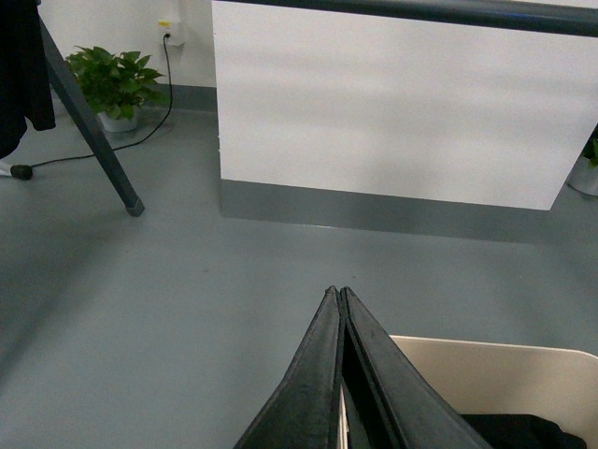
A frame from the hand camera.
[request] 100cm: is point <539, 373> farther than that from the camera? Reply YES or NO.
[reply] NO
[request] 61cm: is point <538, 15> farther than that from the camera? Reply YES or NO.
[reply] NO
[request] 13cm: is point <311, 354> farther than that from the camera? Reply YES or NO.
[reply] NO
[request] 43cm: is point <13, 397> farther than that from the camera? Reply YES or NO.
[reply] YES
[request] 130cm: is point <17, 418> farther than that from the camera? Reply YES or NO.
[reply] NO
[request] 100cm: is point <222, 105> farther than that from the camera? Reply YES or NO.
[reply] NO
